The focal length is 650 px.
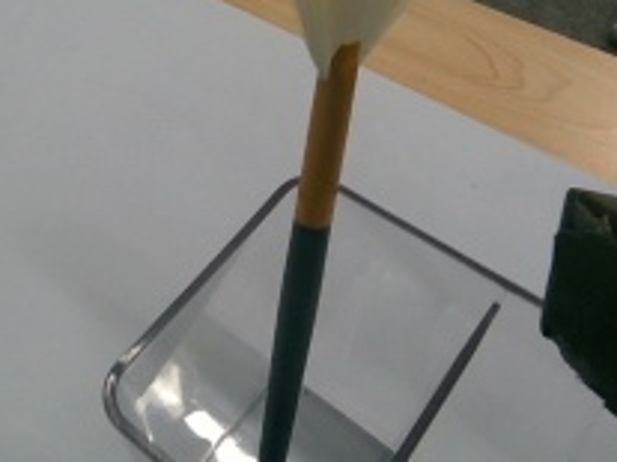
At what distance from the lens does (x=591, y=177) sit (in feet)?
0.89

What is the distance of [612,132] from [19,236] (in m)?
0.26

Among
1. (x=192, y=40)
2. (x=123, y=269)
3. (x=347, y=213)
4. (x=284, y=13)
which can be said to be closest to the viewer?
(x=347, y=213)

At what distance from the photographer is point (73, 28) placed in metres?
0.30

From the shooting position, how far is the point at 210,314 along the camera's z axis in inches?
4.84

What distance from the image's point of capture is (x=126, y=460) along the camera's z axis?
0.20 metres

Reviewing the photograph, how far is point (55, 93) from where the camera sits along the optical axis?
275 millimetres

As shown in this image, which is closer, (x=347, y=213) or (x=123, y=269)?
(x=347, y=213)

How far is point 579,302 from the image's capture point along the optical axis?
0.301 ft

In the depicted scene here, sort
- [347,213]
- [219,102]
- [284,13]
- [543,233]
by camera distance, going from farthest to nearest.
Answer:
[284,13]
[219,102]
[543,233]
[347,213]

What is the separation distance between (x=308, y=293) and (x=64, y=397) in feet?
0.37

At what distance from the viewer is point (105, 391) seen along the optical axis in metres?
0.10

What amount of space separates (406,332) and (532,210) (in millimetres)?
129

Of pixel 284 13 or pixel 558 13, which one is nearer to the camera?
pixel 284 13

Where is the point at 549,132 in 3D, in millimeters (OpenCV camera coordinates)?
(106, -45, 312)

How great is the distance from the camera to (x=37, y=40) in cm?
29.3

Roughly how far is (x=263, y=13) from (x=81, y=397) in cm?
23.0

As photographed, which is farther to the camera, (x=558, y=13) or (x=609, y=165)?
(x=558, y=13)

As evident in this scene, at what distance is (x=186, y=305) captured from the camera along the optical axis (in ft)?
0.37

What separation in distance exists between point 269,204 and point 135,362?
0.04m

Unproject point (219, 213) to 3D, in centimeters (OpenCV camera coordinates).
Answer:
(-3.5, -0.7, 24.8)

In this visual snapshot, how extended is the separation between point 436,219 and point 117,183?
124 millimetres

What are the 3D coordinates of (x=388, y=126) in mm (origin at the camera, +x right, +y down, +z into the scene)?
(32, -44, 279)
